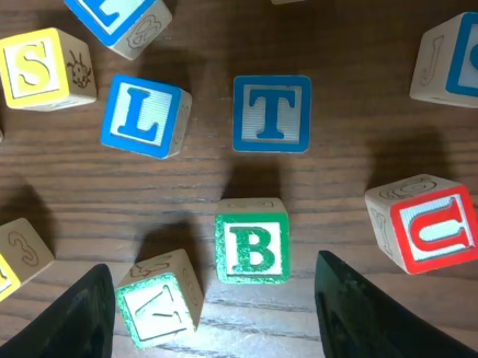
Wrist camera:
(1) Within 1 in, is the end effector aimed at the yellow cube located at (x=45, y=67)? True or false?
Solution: false
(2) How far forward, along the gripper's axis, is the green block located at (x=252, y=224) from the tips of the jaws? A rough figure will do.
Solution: 5 cm
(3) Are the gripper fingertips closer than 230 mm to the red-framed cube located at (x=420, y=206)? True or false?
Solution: true
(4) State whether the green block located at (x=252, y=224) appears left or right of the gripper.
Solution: right
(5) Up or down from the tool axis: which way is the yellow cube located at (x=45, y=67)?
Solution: up
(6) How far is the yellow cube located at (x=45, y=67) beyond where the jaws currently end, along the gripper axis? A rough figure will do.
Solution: 8 cm
